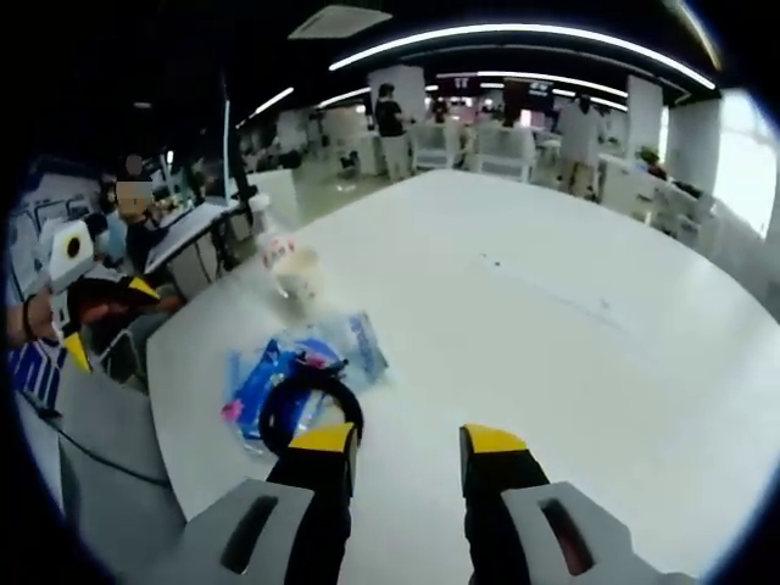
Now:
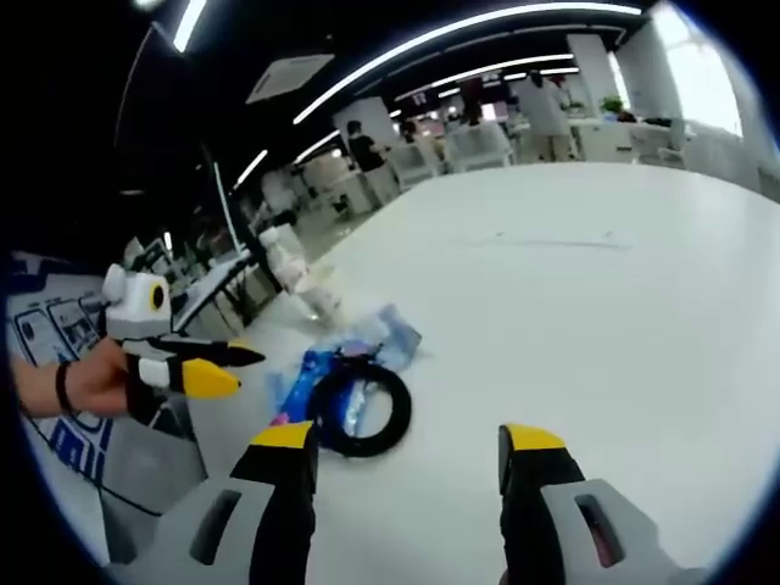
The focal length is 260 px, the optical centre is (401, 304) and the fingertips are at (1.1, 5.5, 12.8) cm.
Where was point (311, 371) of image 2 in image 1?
[272, 362]
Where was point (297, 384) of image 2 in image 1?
[256, 371]
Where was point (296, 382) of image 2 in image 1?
[255, 368]
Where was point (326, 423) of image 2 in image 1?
[277, 425]
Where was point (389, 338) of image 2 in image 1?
[355, 352]
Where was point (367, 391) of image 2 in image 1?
[322, 404]
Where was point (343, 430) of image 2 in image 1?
[292, 436]
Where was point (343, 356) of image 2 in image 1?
[305, 363]
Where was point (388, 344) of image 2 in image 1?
[353, 361]
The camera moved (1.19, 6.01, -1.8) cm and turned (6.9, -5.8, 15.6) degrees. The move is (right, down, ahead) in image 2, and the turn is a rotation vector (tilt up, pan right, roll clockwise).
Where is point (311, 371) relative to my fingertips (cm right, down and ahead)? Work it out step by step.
Same point in image 1: (272, 362)
Lens distortion: too large to triangulate
Depth ≈ 31.2 cm
Right of the camera ≈ -11.5 cm
Down from the camera ≈ 8.5 cm
From the fingertips = (right, down, depth) − fingertips = (-11.5, 8.5, 31.2) − (1.1, 5.5, 12.8) = (-12.6, 3.0, 18.4) cm
Between the fingers? no
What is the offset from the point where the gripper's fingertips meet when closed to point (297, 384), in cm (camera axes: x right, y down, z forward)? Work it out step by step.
Same point in image 1: (256, 371)
Lens distortion: too large to triangulate
Depth ≈ 30.4 cm
Right of the camera ≈ -13.2 cm
Down from the camera ≈ 10.2 cm
From the fingertips = (right, down, depth) − fingertips = (-13.2, 10.2, 30.4) − (1.1, 5.5, 12.8) = (-14.3, 4.7, 17.6) cm
Between the fingers? no
